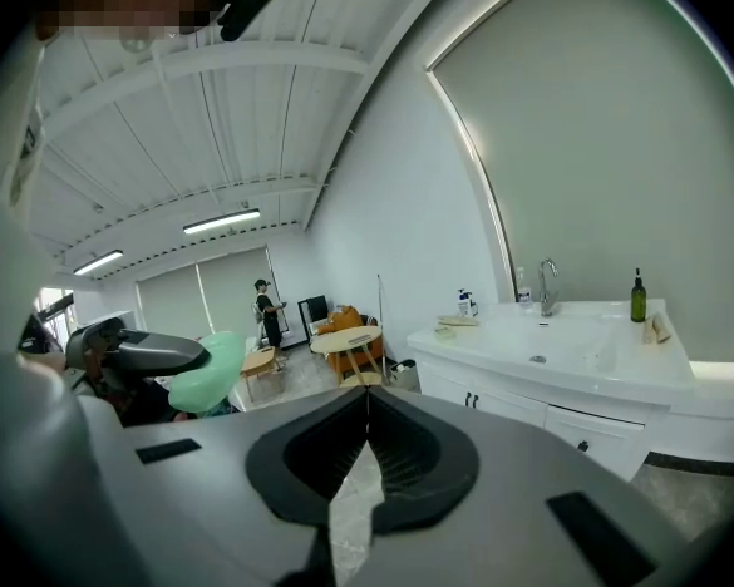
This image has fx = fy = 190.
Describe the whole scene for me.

A wide-angle wrist view shows a white room with a ribbed ceiling, strip lights and pale blinds over the windows. A white sink cabinet with bottles on top is on the right, and light wooden tables and an orange-brown seat are farther back. Someone in dark clothes and a cap stands near the far windows, and another gray gripper with a green piece pokes in from the left.

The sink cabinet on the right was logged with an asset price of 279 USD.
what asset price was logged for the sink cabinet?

The sink cabinet was logged at 279 USD.

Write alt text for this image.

Fisheye view from a gripper camera of a bright white room with a sink vanity, small wooden tables and someone standing in the background.

Am I right that the soap located at (464, 305) is closer to the camera than the faucet located at (546, 304), or not?

no

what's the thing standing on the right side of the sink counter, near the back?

a dark green bottle

